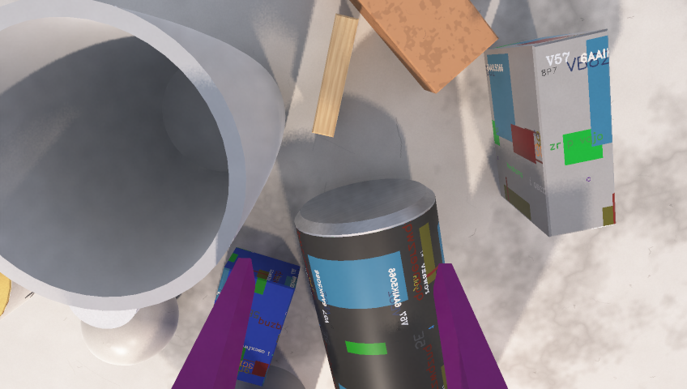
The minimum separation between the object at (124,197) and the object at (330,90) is 1.4cm.
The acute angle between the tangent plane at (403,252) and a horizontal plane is 22 degrees.
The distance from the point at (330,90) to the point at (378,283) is 9.4cm.
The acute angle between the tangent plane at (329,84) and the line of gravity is 90 degrees.
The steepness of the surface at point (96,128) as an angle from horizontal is 87 degrees.
